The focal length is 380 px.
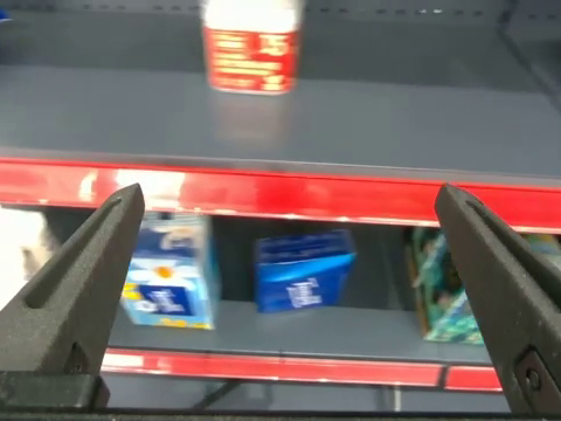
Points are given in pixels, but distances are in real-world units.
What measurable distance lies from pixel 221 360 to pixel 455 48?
57.3cm

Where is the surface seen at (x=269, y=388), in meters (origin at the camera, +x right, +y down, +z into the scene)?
(-0.030, 0.469, 1.008)

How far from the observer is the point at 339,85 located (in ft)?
1.35

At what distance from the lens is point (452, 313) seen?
0.59 m

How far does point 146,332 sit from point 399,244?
52.0cm

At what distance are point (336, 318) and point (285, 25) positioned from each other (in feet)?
1.69

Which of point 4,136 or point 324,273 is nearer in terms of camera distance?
point 4,136

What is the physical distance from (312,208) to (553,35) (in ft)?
1.45

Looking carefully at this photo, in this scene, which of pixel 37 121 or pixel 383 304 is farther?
pixel 383 304

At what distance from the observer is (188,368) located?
0.64 meters

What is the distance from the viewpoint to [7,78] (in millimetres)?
401

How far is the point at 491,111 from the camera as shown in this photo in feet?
1.28

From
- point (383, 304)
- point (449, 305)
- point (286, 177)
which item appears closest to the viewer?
point (286, 177)

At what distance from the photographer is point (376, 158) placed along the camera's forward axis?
0.33 m

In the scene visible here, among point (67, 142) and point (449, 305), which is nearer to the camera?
point (67, 142)

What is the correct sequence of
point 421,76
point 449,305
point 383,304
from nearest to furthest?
point 421,76 → point 449,305 → point 383,304

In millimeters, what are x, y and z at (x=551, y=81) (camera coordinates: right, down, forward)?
(296, -142, 438)

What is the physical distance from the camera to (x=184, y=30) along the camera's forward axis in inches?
19.35

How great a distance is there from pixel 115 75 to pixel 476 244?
1.366 feet

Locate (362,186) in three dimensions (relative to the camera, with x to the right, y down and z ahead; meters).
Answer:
(0.067, -0.020, 0.321)

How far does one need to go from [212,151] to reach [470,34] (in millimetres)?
397

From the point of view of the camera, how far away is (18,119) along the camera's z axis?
351 millimetres

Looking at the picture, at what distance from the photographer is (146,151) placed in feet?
1.08
